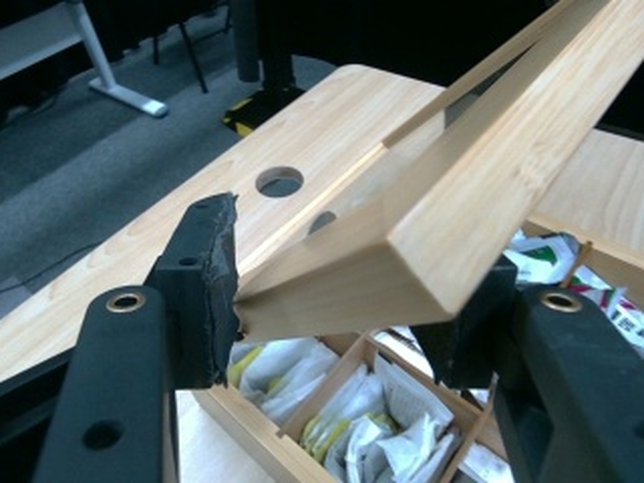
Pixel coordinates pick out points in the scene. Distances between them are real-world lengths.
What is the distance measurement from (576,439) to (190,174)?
154.1 cm

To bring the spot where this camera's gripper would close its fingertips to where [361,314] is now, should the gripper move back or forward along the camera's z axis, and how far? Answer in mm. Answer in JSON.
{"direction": "back", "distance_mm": 34}

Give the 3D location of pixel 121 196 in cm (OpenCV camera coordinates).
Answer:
(-68.3, -15.5, 143.2)

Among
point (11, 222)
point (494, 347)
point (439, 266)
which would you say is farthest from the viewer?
point (11, 222)

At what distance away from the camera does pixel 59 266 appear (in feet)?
4.05

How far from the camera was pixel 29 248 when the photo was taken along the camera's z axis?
128.4 cm

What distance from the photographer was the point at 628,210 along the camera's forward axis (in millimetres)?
404

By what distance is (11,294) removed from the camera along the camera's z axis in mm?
1171

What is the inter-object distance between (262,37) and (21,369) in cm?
133.5

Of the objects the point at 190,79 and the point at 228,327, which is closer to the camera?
the point at 228,327

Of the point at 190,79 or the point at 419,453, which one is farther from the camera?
the point at 190,79

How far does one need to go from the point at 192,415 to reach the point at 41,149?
175.5 cm

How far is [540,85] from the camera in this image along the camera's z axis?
83mm

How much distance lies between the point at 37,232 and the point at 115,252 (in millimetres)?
1190

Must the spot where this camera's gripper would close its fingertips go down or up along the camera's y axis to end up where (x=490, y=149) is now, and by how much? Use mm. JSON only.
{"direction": "up", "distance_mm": 21}

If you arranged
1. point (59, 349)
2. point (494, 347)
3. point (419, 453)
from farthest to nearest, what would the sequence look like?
point (59, 349) → point (419, 453) → point (494, 347)

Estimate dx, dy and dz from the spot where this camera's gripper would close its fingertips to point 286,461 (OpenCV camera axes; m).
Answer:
(-0.017, 0.096, 0.089)

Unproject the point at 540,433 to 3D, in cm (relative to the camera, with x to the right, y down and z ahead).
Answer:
(3.5, 3.1, 7.2)

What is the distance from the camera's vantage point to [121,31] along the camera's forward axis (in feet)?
6.57

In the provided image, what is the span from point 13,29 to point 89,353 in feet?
6.55

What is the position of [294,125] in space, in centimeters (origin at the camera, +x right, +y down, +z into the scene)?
(-3.3, -13.7, 51.4)

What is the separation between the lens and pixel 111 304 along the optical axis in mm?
72

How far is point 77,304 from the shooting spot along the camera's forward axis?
354 millimetres

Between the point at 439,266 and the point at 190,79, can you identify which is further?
the point at 190,79

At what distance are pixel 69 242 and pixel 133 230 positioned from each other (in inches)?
42.26

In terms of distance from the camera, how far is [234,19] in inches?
53.83

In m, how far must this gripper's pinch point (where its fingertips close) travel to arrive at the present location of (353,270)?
0.04
